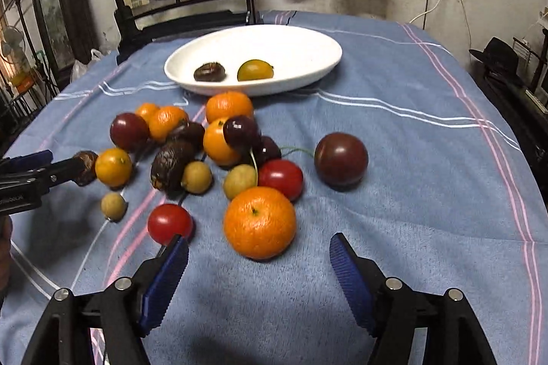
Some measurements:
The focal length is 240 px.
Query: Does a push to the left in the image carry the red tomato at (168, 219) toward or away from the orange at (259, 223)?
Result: Away from
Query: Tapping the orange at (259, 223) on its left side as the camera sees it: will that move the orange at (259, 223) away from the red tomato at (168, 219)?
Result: Yes
